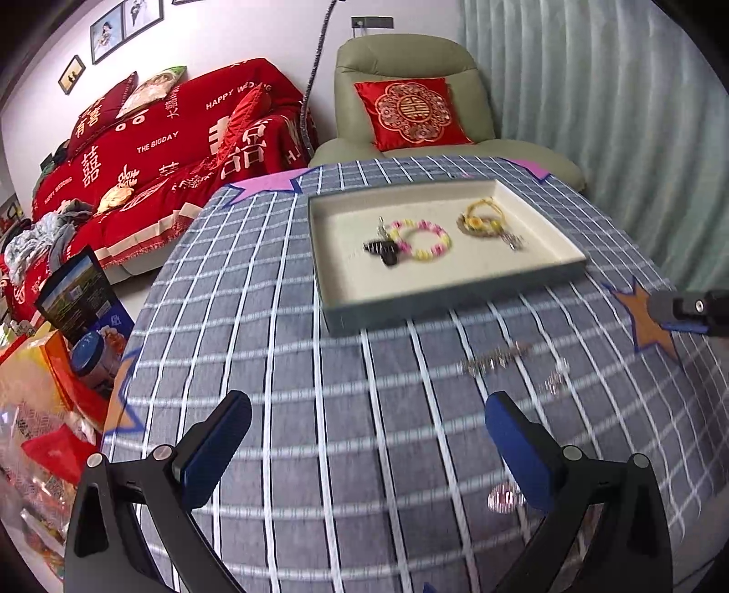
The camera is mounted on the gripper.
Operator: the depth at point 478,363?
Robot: 20.0 centimeters.
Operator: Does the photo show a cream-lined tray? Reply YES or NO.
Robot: YES.
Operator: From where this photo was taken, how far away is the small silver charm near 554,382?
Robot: 18.2 centimeters.
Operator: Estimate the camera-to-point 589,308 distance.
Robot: 22.8 centimeters.
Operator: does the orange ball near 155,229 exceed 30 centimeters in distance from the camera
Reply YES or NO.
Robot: No orange ball in this image.
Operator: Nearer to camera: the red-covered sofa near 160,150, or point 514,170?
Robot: Point 514,170.
